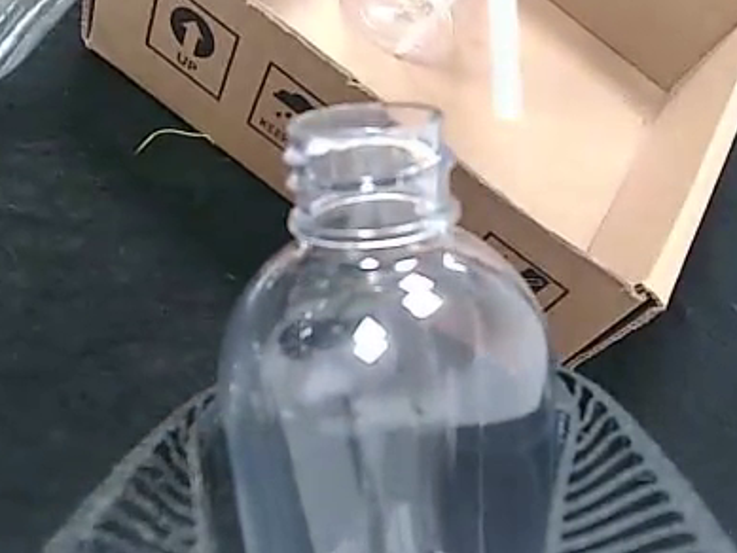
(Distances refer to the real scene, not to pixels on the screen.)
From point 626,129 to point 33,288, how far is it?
187 mm

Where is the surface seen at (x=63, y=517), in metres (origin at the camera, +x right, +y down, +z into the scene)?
(-0.058, 0.046, 0.171)

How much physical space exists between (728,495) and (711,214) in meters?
0.095

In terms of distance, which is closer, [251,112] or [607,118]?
[251,112]

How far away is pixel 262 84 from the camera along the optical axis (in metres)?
0.192

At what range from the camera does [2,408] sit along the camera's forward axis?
17.6 cm

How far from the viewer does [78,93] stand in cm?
21.3

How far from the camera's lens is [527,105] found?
0.266 metres

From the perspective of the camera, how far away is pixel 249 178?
0.720ft

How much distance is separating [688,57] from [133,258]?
0.628 ft

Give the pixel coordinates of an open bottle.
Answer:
(383, 339)

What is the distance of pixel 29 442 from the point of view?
174 millimetres

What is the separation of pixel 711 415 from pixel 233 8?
169mm

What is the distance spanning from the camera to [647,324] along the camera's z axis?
0.247m

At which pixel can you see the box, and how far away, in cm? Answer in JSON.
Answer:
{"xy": [313, 93], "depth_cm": 18.5}

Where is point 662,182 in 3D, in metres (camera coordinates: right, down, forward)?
(0.077, -0.025, 0.222)

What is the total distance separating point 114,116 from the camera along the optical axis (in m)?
0.214

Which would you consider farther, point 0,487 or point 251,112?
point 251,112

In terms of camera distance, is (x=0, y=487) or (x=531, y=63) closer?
(x=0, y=487)
